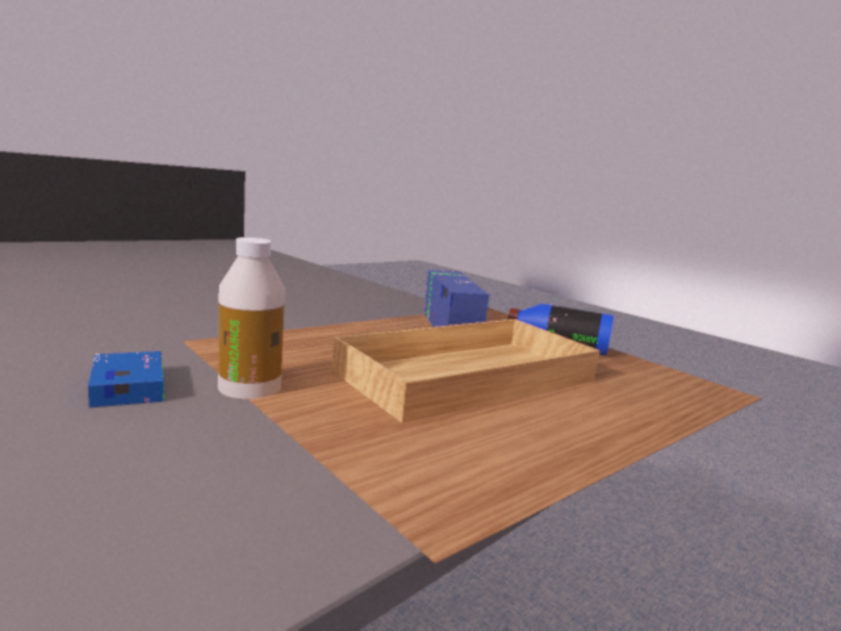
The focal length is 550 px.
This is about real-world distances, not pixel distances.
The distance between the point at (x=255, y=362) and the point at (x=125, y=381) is 4 inches.
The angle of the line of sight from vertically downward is 76 deg.
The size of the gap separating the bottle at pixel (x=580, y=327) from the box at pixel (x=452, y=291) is 2 inches.
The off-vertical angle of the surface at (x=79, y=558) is 90 deg.
